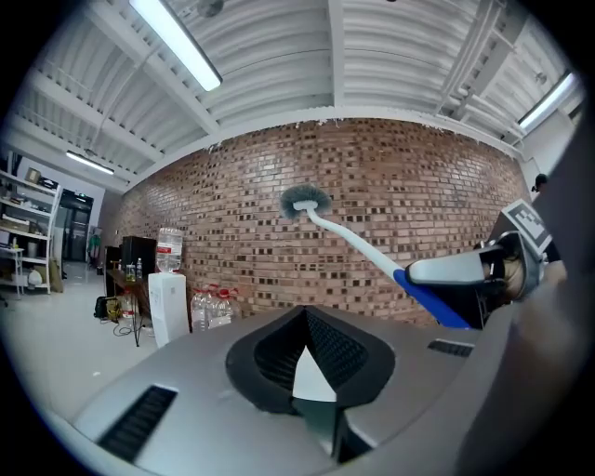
Q1. Between the spot at pixel [351, 264] and the spot at pixel [326, 160], which is further from where the shot was taken?
A1. Probably the spot at pixel [326, 160].

Q2. Could you check if the spot at pixel [195, 238] is closer to the camera than 900 millimetres?
A2. No

Q3. Compare the depth of the spot at pixel [323, 181] and the spot at pixel [200, 166]. Which is farther?
A3. The spot at pixel [200, 166] is deeper.

Q4. Tell me the distance from the viewpoint to the spot at pixel [212, 285]. In millimetres, please.
A4. About 1126 millimetres from the camera.

Q5. i need the depth for the spot at pixel [263, 188]
In millimetres, please.
A5. I'd estimate 1240 millimetres.

